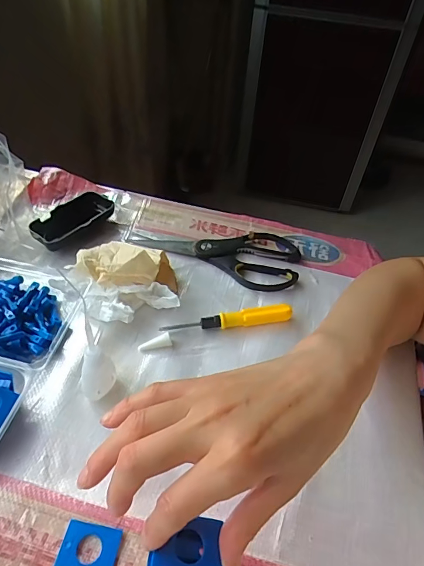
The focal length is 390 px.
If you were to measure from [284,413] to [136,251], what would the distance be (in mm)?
309

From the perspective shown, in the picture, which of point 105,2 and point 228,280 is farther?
point 105,2

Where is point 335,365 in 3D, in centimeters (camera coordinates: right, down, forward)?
(7.7, 5.1, 24.3)

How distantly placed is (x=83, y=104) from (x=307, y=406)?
1.387 metres

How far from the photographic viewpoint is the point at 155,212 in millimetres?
568

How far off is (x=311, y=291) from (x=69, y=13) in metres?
1.080

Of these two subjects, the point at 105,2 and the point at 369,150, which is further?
the point at 369,150

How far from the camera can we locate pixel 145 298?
1.430 feet

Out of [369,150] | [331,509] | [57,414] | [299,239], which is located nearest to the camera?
[331,509]

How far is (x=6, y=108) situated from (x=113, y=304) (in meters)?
1.121

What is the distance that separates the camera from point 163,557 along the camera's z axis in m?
0.221

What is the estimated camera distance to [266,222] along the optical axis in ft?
1.852

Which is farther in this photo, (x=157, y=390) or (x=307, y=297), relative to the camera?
(x=307, y=297)

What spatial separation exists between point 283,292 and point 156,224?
0.204m

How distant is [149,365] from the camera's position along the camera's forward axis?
0.397m

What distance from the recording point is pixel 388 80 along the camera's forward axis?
2295 millimetres

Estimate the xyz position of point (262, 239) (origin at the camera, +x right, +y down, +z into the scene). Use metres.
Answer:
(0.069, -0.059, 0.536)

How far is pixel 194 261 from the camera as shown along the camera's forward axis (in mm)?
499

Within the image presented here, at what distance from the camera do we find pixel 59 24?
108.7cm

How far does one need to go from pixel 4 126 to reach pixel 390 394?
139.8 centimetres

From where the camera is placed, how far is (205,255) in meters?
0.503

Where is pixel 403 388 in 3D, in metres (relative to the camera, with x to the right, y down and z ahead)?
(0.186, 0.102, 0.380)

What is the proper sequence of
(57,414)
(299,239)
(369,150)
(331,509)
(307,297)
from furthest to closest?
(369,150), (299,239), (307,297), (57,414), (331,509)
